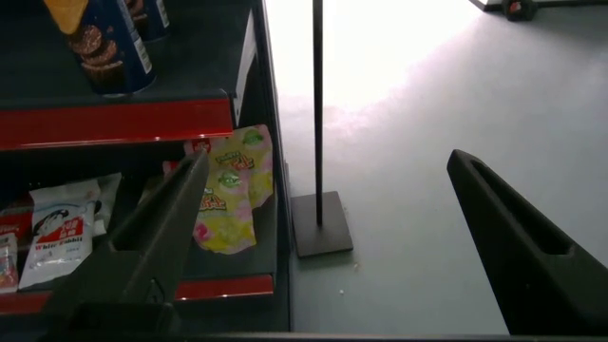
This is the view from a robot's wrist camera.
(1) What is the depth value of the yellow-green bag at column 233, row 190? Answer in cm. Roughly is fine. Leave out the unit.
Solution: 56
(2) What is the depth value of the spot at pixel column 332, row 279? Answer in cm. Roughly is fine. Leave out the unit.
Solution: 119
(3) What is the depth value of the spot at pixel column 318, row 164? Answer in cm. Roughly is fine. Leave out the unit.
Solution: 106
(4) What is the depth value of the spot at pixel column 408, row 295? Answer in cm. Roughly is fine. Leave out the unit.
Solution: 115
